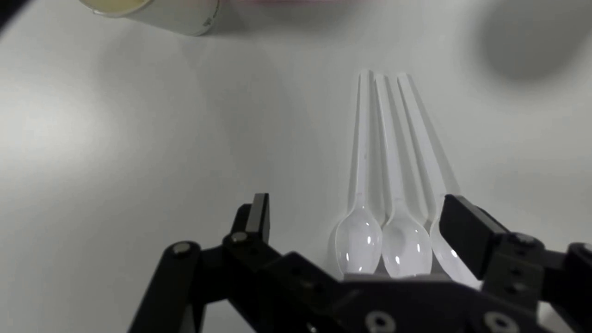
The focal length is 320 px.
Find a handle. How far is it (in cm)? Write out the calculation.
Pixel: (391, 155)
Endpoints: (382, 75), (397, 206)
Apparent size = √((397 - 382)² + (206 - 75)²) = 132 px
Real size ≈ 10.2 cm
Distance from the camera = focal length × real size / apparent size = 320 × 10.2 / 132 = 24.7 cm
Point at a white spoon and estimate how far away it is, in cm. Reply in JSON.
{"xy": [405, 237], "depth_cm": 24.4}
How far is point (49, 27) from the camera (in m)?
0.29
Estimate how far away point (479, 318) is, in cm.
7.1
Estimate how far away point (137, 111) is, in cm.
28.4
